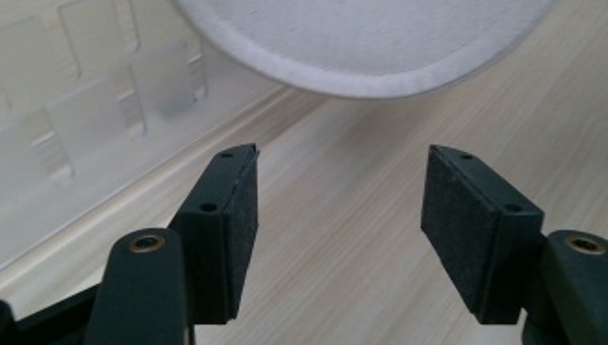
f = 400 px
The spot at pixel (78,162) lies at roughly 7 inches from the camera.
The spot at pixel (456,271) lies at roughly 3 inches from the camera.
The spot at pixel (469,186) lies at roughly 3 inches from the camera.
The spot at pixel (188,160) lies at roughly 9 inches from the camera.
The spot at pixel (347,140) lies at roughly 10 inches from the camera.
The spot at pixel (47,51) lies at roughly 8 inches from the camera.
